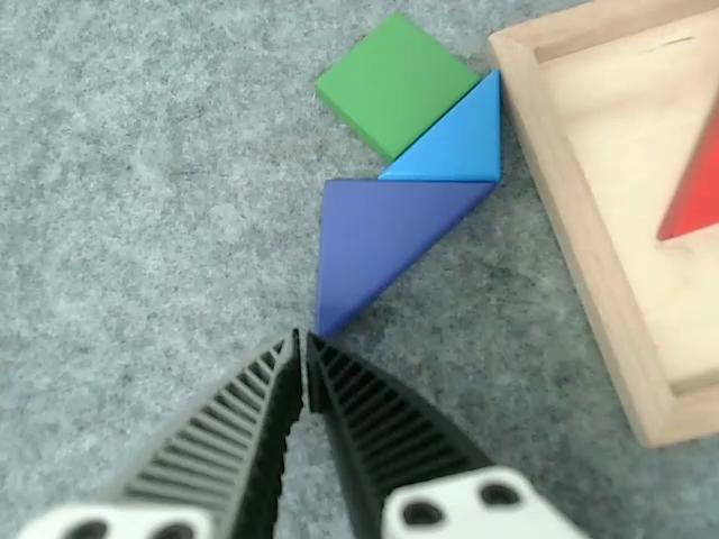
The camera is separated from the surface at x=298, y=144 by 0.16 meters.
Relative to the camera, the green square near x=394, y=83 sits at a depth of 0.15 meters.
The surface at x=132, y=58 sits 0.17 meters from the camera.
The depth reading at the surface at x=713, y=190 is 0.13 meters.
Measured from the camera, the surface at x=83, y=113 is 0.17 meters away.
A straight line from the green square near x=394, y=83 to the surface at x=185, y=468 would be 0.12 meters long.
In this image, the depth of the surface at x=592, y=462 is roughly 0.13 meters.
